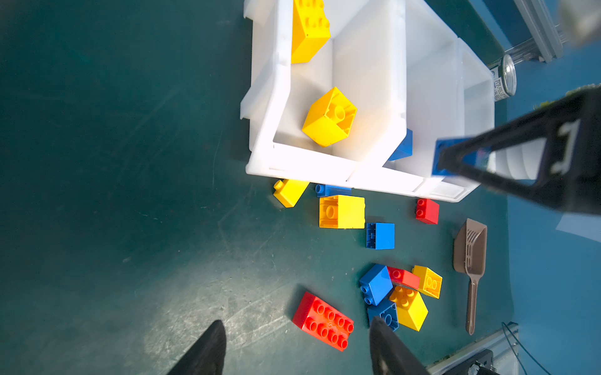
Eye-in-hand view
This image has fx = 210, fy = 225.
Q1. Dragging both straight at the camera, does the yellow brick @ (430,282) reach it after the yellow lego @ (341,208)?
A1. yes

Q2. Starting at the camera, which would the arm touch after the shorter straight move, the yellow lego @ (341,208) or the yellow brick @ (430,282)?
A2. the yellow lego

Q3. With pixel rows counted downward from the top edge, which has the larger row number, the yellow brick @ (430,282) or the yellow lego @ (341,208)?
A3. the yellow brick

